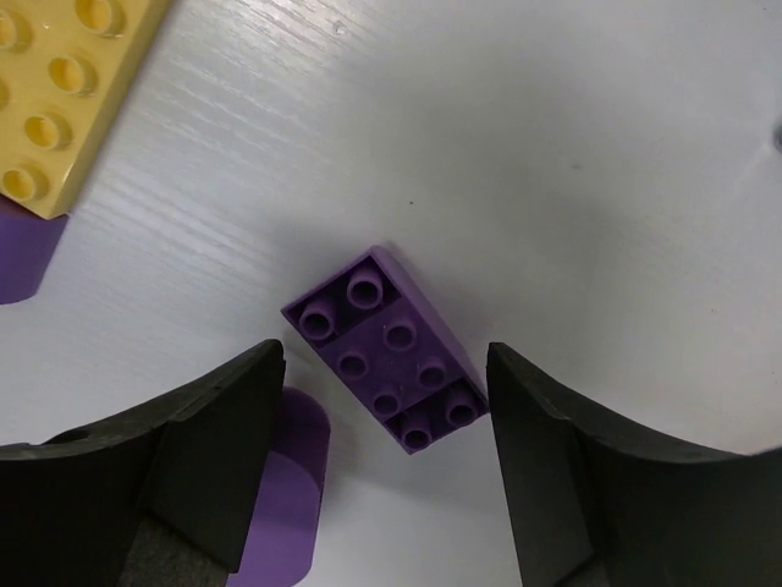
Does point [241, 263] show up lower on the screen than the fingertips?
No

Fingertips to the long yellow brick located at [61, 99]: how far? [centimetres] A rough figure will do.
11cm

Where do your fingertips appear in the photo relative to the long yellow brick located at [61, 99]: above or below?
Below

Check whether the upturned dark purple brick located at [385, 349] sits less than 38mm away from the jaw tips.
Yes

